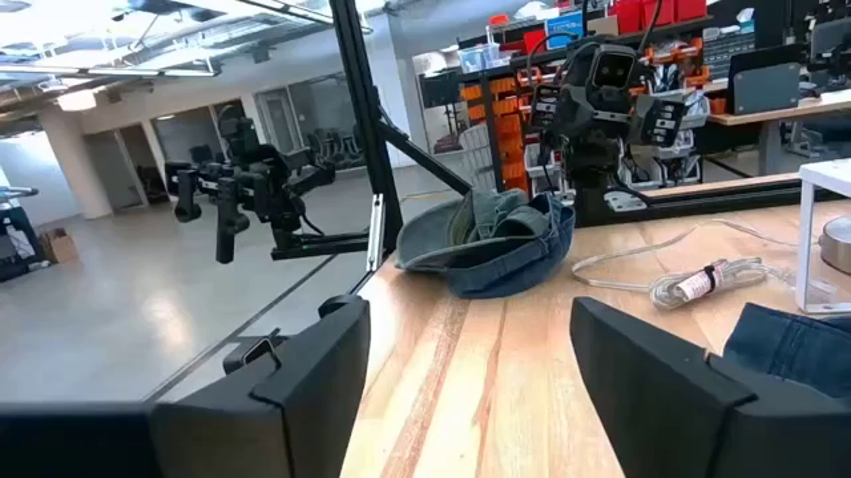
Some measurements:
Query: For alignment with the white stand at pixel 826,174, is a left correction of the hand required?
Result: no
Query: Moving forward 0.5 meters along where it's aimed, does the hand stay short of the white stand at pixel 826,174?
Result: no
